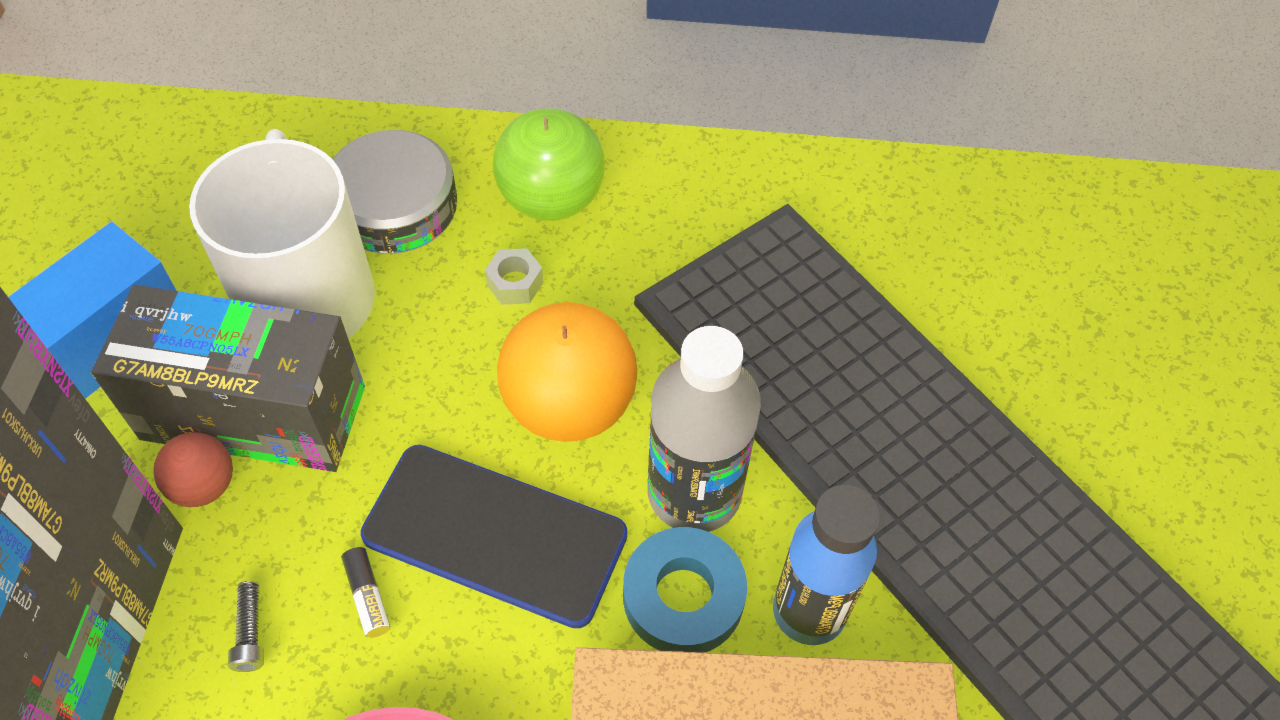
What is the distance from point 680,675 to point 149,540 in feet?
0.98

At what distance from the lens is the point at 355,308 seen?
755 mm

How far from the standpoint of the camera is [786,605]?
643 mm

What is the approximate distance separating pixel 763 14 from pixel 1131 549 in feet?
4.98

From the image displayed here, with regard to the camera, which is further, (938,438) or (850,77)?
(850,77)

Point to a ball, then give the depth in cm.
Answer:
(193,469), 67.3 cm

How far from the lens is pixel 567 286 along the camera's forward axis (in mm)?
791

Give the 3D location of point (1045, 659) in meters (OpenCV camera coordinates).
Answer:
(0.218, 0.161, 0.647)

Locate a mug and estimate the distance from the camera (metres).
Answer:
[280, 215], 0.772 metres

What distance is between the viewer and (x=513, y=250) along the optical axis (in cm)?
78.5

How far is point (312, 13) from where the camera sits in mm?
2062

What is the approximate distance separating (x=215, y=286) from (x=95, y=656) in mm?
266

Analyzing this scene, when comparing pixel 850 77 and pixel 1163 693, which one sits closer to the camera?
pixel 1163 693

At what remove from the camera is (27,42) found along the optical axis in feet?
6.61

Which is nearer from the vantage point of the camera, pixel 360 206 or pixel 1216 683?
pixel 1216 683

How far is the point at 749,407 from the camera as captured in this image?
0.61 metres

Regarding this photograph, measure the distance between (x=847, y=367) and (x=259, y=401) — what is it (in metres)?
0.35

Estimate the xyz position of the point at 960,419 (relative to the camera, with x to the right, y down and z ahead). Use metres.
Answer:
(0.194, 0.036, 0.728)

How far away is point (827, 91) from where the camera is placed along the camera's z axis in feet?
6.51
